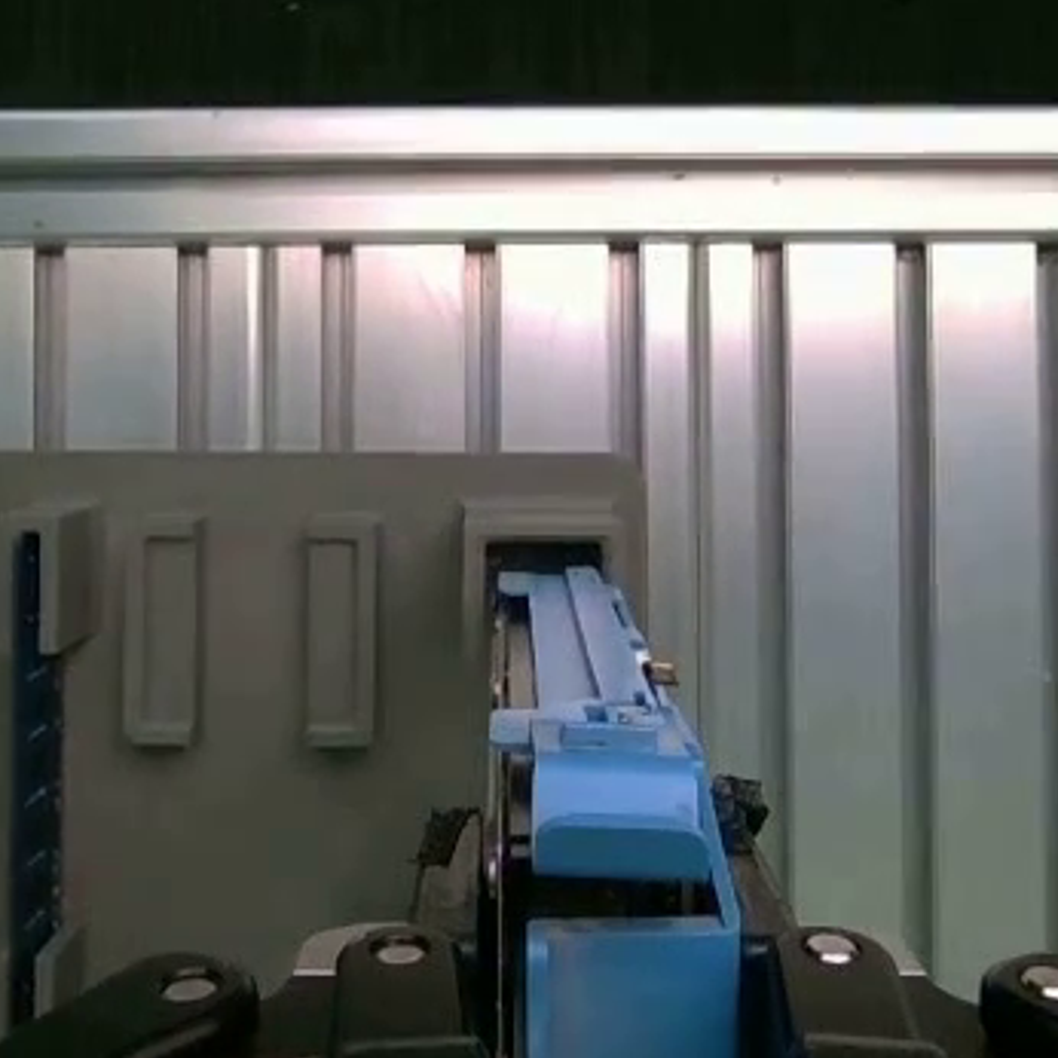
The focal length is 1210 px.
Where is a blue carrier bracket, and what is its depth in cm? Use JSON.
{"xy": [625, 995], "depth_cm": 12.0}
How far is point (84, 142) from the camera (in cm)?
33.2
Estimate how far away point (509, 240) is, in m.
0.34
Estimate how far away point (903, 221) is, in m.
0.34
